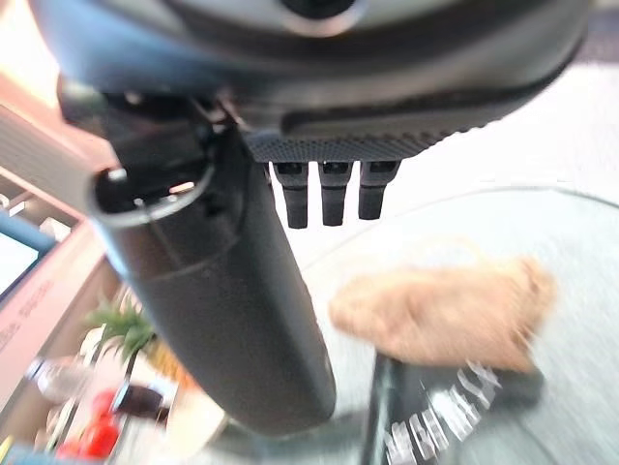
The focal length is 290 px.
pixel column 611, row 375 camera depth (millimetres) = 196
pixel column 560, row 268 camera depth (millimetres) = 257
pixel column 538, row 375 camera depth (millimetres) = 226
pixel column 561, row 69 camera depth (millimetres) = 55
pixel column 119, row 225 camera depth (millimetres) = 54
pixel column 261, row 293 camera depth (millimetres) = 73
